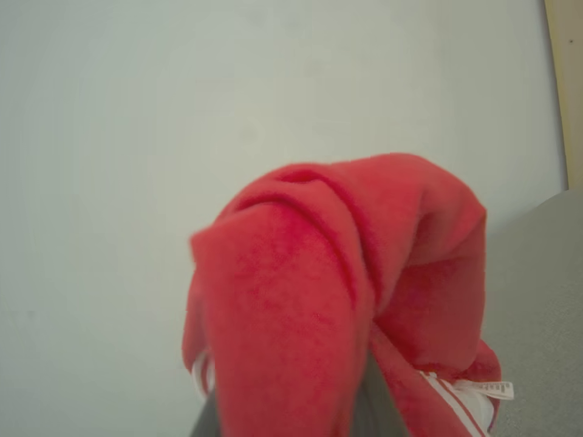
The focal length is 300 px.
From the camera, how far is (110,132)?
0.411 metres

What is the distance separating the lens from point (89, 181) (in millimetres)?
410

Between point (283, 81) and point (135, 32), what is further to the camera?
point (283, 81)

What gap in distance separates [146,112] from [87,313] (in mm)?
294

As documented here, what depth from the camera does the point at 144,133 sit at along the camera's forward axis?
42.4 cm

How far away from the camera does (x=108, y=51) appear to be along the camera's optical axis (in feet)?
1.324

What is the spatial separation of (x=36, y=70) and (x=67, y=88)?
0.039m

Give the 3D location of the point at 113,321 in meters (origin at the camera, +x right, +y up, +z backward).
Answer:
(-0.260, -0.151, -0.431)

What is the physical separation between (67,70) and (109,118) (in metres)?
0.073

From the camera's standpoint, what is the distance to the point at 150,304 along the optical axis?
0.445 metres

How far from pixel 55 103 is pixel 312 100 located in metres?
0.354

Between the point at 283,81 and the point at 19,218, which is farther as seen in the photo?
the point at 283,81

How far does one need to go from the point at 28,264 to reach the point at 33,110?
19.8 cm

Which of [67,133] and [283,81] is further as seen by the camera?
[283,81]

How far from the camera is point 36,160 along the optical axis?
0.392 meters

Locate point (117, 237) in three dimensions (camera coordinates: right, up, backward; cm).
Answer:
(-24.4, -2.6, -42.6)

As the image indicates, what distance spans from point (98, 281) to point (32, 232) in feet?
0.333

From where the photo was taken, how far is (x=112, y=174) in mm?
417

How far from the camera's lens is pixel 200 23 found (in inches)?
17.24

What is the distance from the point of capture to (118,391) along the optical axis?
43.4 centimetres

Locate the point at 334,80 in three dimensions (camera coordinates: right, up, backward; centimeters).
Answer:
(7.4, 23.5, -51.3)
